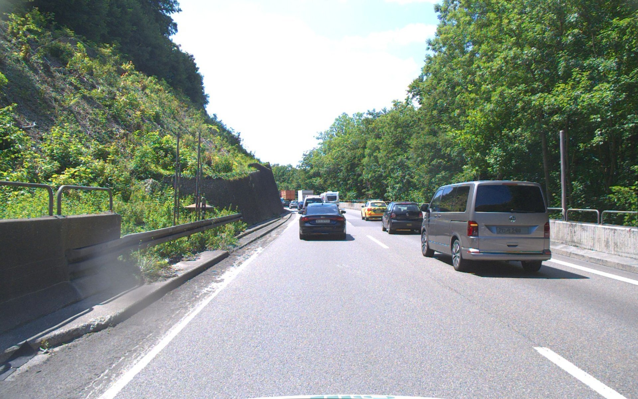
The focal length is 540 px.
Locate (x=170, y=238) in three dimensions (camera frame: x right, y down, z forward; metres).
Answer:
(-3.47, 0.91, 12.13)

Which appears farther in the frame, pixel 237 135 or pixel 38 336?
pixel 237 135

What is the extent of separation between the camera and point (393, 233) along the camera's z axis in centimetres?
2431

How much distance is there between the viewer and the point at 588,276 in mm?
11388

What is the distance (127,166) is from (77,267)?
16.9 m

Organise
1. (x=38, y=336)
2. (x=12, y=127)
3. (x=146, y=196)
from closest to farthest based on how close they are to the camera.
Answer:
(x=38, y=336) → (x=12, y=127) → (x=146, y=196)

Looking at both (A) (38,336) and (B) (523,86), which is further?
(B) (523,86)

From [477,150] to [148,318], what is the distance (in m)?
29.9

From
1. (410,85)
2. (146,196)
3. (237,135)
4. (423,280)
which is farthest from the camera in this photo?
(237,135)

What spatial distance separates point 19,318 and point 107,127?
73.5ft

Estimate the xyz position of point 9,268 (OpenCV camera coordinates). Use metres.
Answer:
(-3.29, 0.72, 5.62)

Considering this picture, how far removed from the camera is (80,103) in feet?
87.1

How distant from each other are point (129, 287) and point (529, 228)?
24.9ft

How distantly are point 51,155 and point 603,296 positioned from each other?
17307mm

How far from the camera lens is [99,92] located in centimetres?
3004

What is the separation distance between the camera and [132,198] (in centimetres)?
1883

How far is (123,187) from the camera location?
65.3ft

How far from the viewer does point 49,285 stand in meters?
6.47

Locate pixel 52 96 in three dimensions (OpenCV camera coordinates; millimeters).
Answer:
(-12439, -4353, 24518)

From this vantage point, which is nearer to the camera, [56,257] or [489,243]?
[56,257]

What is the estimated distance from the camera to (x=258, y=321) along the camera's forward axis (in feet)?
22.9

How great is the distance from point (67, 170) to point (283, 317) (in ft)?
47.0

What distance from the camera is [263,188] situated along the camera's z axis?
43382mm
